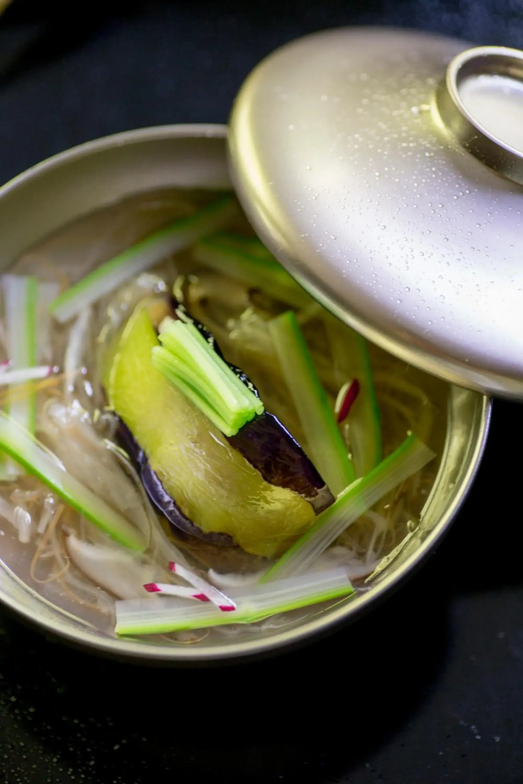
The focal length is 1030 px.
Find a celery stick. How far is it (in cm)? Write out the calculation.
Location: (311, 404)
Edges: (280, 317), (342, 489)
Size in the image = sqrt((342 - 280)**2 + (489 - 317)**2) = 183 px
True size ~ 4.4 cm
Distance = focal length * true size / size in the image = 1030 * 4.4 / 183 = 24.8 cm
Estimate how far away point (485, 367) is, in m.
0.21
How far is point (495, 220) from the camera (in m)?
0.22
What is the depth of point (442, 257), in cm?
21.6
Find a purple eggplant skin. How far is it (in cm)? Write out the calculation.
Location: (269, 440)
Edges: (172, 297), (318, 513)
Size in the image = sqrt((318 - 172)**2 + (513 - 297)**2) = 261 px
True size ~ 5.7 cm
Distance = focal length * true size / size in the image = 1030 * 5.7 / 261 = 22.5 cm
